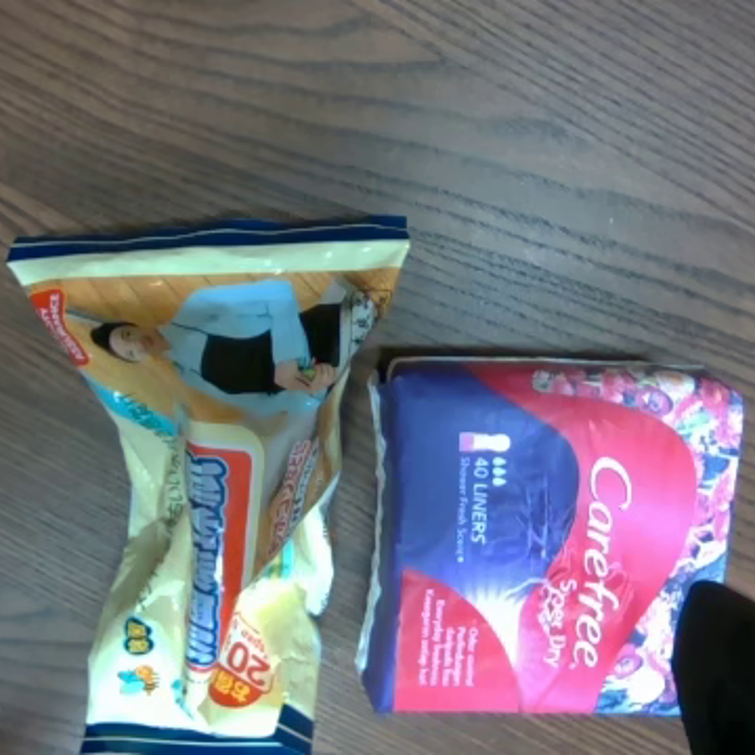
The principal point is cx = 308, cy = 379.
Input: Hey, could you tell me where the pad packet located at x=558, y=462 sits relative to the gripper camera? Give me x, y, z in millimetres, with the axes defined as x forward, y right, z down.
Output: (227, 84, 28)
